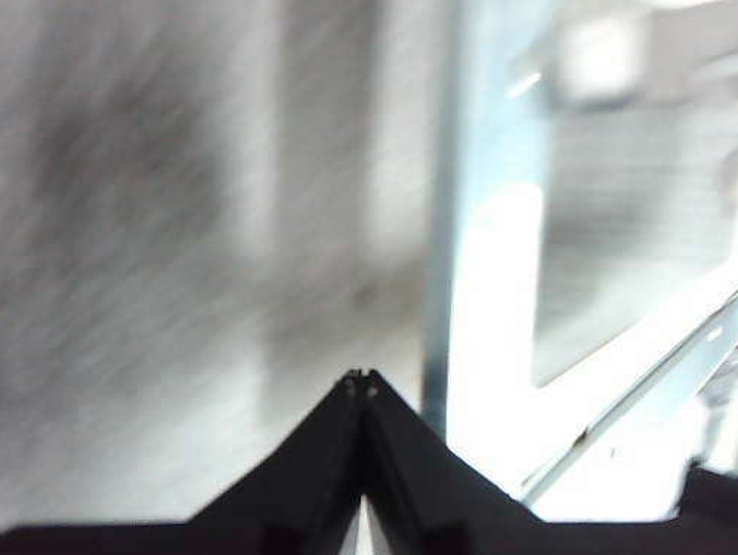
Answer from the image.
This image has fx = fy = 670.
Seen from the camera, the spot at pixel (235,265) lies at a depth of 13.9 cm.
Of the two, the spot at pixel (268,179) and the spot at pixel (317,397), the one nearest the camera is the spot at pixel (268,179).
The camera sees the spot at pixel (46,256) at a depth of 10.8 cm.
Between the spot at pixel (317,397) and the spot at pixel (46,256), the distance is 8.0 cm.
